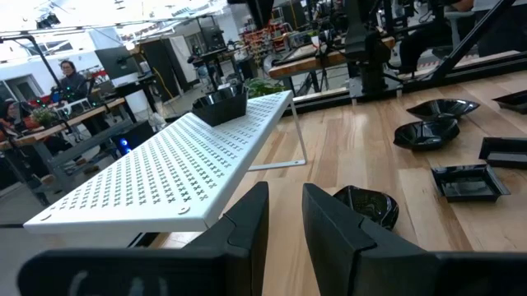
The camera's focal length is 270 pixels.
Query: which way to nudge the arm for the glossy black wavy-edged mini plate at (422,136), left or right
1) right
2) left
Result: 1)
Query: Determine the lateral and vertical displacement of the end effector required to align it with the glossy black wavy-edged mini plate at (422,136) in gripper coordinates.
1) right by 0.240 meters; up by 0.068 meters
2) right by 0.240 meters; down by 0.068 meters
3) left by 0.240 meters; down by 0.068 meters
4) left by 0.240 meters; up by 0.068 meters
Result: 2)
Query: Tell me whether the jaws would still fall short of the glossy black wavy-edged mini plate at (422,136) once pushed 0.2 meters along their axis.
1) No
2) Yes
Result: 2)
